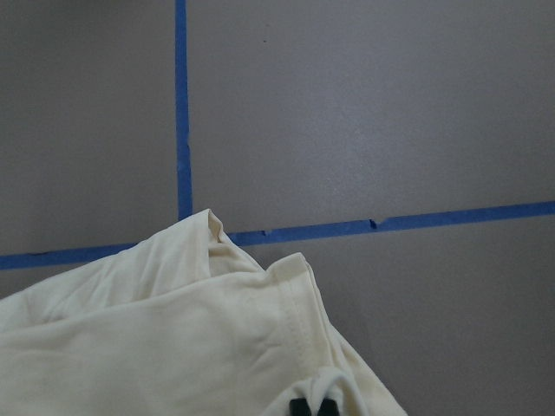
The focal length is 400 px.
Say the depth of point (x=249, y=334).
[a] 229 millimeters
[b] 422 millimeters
[a]
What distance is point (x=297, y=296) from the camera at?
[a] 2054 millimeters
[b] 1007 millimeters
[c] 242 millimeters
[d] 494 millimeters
[c]
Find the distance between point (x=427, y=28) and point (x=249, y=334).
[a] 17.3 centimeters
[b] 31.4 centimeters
[b]
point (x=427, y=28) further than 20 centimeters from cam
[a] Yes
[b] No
[a]
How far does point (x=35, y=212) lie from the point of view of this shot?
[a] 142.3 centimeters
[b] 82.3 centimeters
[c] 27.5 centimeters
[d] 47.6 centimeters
[c]
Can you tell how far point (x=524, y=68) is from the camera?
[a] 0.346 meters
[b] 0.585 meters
[a]
